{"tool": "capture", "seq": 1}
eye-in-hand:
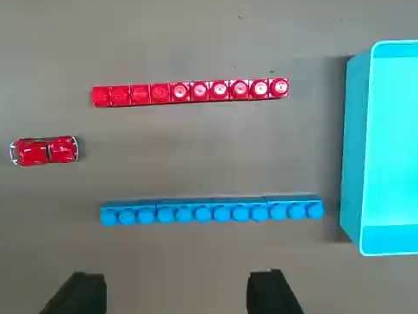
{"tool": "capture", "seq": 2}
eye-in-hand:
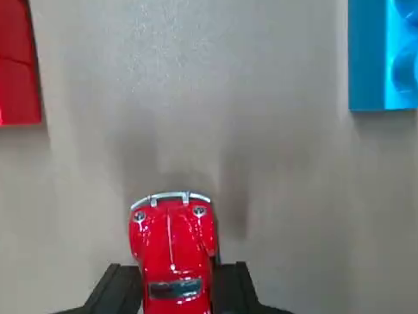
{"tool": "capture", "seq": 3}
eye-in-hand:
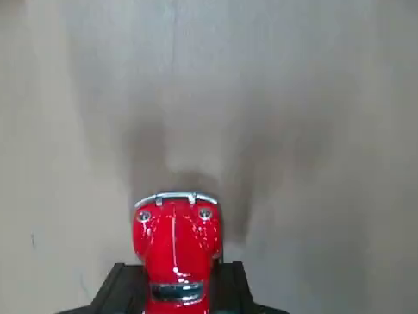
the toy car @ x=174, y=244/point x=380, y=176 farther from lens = point x=380, y=176
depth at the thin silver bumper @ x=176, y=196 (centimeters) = 16.4
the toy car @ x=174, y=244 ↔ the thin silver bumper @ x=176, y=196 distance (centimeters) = 2.7
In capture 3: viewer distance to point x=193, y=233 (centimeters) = 14.8
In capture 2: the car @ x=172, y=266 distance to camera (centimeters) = 14.0
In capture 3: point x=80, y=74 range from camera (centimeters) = 16.9
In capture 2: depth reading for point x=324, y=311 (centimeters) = 19.7
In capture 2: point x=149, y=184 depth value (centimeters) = 18.6
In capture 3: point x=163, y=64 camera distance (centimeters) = 16.7
